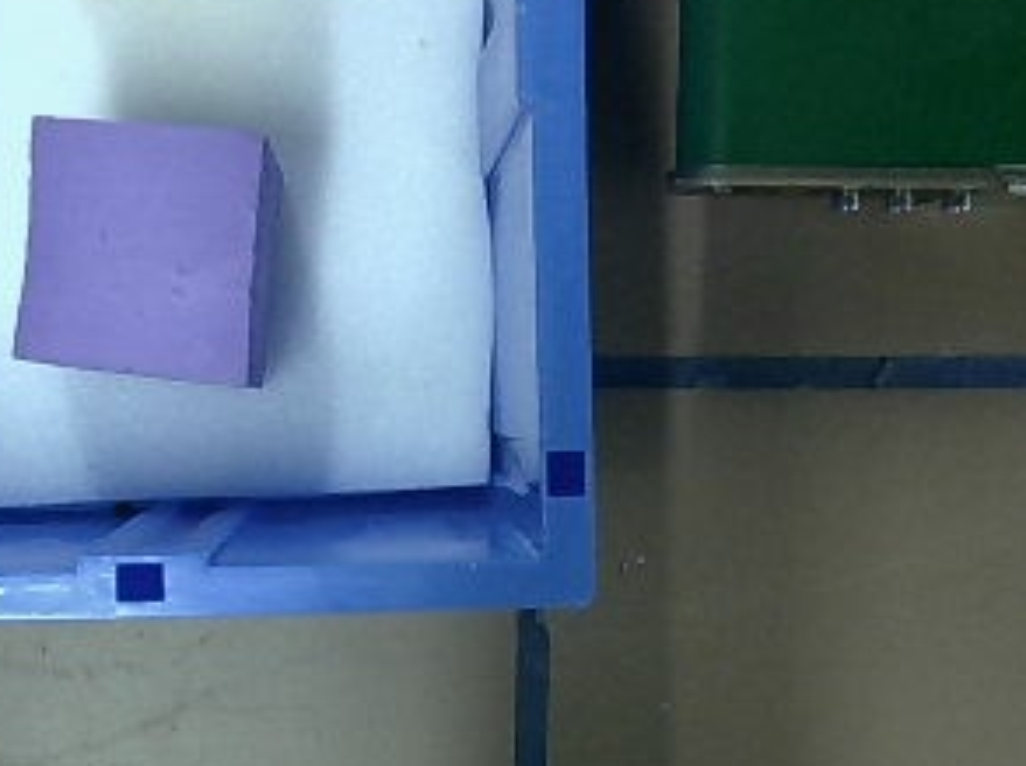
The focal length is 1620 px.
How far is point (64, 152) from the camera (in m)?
0.392
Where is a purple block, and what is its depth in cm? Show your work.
Position in the image: (148, 215)
Endpoints: (139, 370), (160, 126)
Size in pixels = √((160 − 139)² + (370 − 126)²) = 245 px
True size ≈ 5.9 cm
Depth = focal length × true size ÷ size in pixels = 1620 × 5.9 ÷ 245 = 39.0 cm
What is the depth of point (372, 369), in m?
0.455
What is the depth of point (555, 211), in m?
0.347
